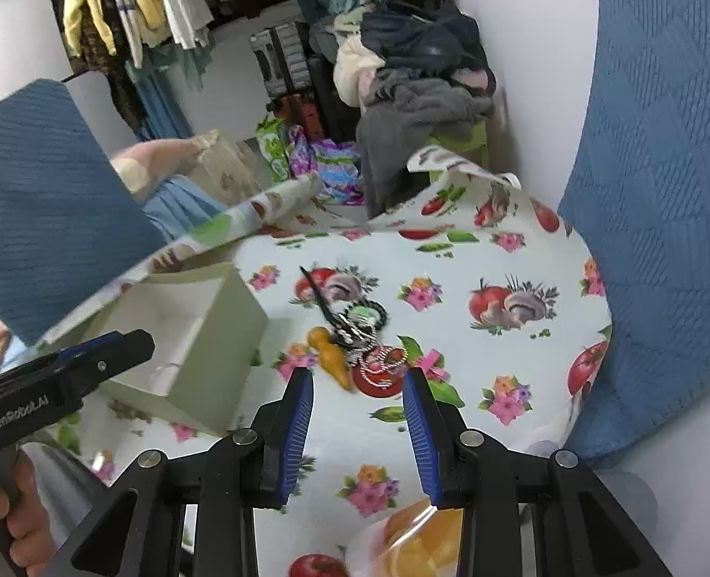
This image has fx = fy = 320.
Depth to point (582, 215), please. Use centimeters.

about 35.2 cm

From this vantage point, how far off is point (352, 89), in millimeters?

about 1115 mm

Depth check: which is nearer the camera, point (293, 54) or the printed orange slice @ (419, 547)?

the printed orange slice @ (419, 547)

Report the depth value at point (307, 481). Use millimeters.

about 282 mm

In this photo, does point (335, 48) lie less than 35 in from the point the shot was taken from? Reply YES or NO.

NO

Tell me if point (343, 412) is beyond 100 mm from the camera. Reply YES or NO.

YES

